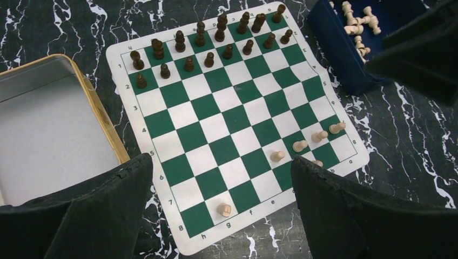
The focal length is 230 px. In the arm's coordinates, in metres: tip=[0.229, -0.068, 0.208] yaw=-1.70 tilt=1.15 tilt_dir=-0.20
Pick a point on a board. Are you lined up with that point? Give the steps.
Board: pixel (223, 114)
Spot straight below the gripper: (201, 179)
Error right in the picture ≈ 0.031 m
Error up in the picture ≈ 0.101 m
Picture right, in the arm's axes = (cos(yaw), sin(yaw)) = (cos(-1.70), sin(-1.70)) = (-0.129, -0.992)
Picture up, in the arm's axes = (-sin(yaw), cos(yaw)) = (0.992, -0.129)
Move = error right × picture right + error up × picture up = 0.031 × (-0.129, -0.992) + 0.101 × (0.992, -0.129) = (0.096, -0.044) m
New position = tip + move = (0.229, -0.068) + (0.096, -0.044) = (0.325, -0.112) m
Distance to move = √(0.096² + (-0.044)²) = 0.106 m
Lined up (within 0.02 m)? 0.106 ≥ 0.02, so no
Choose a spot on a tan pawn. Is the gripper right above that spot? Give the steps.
Tan pawn: pixel (277, 156)
Spot straight below the gripper: (201, 179)
Error right in the picture ≈ 0.108 m
Error up in the picture ≈ 0.034 m
Picture right, in the arm's axes = (cos(yaw), sin(yaw)) = (cos(-1.70), sin(-1.70)) = (-0.129, -0.992)
Picture up, in the arm's axes = (-sin(yaw), cos(yaw)) = (0.992, -0.129)
Move = error right × picture right + error up × picture up = 0.108 × (-0.129, -0.992) + 0.034 × (0.992, -0.129) = (0.020, -0.112) m
New position = tip + move = (0.229, -0.068) + (0.020, -0.112) = (0.249, -0.180) m
Distance to move = √(0.020² + (-0.112)²) = 0.114 m
Lined up (within 0.02 m)? 0.114 ≥ 0.02, so no
